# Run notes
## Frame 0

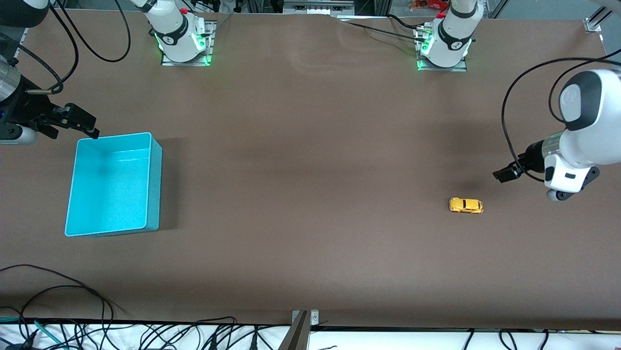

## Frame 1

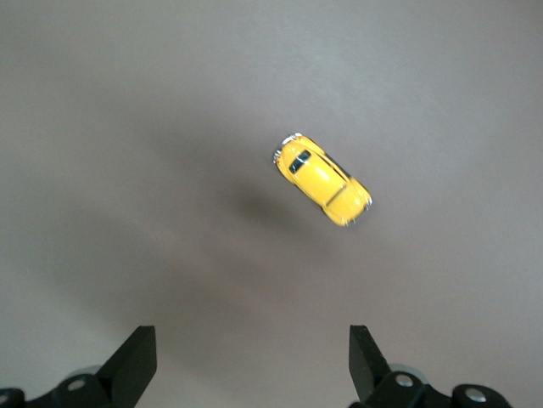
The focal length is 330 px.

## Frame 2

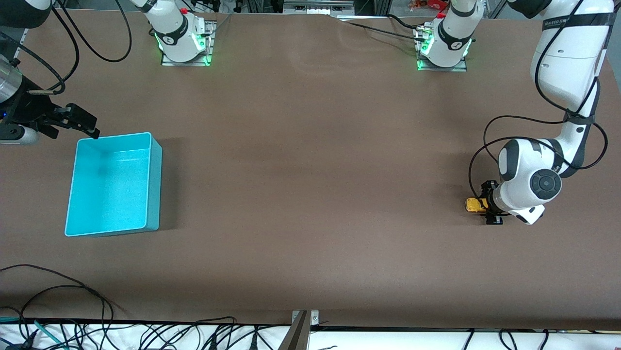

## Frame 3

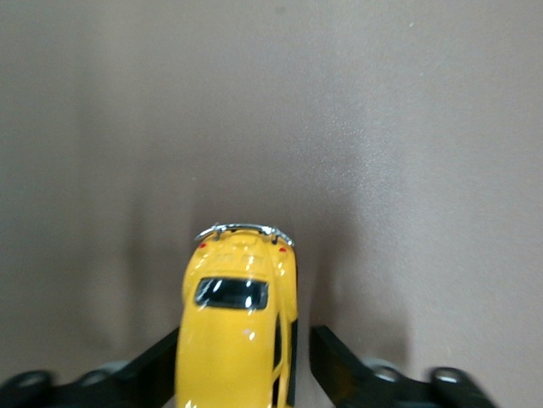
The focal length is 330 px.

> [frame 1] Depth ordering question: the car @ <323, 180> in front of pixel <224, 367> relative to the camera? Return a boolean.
True
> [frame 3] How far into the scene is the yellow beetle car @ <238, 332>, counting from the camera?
10.4 centimeters.
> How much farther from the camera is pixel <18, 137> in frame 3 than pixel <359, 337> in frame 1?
2.2 centimeters.
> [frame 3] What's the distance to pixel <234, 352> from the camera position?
10.3 centimeters.
